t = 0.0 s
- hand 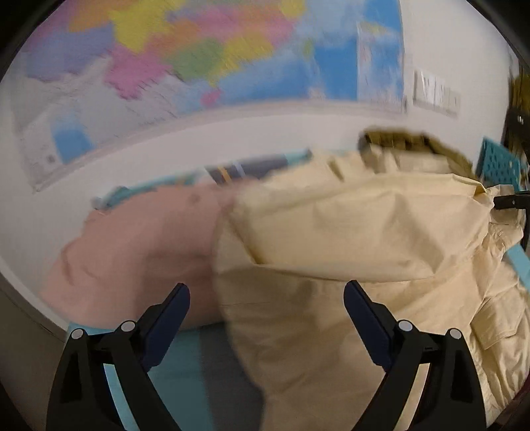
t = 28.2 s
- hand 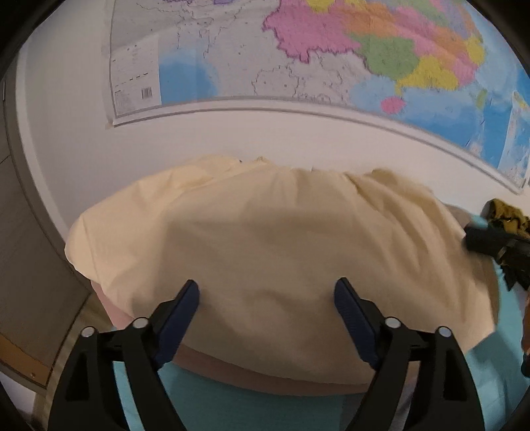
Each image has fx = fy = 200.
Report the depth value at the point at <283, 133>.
27.6 centimeters

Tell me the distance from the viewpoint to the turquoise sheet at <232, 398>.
12.2 centimeters

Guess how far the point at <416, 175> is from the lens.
25.9 centimeters

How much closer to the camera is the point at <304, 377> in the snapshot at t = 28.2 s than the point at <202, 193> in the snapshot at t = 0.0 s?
20.4 centimeters

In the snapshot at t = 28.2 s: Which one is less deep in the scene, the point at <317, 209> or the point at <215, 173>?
the point at <317, 209>

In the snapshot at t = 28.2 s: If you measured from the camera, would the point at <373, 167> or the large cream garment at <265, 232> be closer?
the large cream garment at <265, 232>

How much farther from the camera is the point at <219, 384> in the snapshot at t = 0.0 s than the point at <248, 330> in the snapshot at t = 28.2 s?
3.5 centimeters

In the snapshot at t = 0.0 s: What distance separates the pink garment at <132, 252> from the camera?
22.8 centimeters

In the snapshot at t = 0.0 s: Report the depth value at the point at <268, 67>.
26.6 centimeters

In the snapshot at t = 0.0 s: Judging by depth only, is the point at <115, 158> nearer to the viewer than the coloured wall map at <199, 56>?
no

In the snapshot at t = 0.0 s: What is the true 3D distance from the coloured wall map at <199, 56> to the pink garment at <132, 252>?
31.2 centimeters

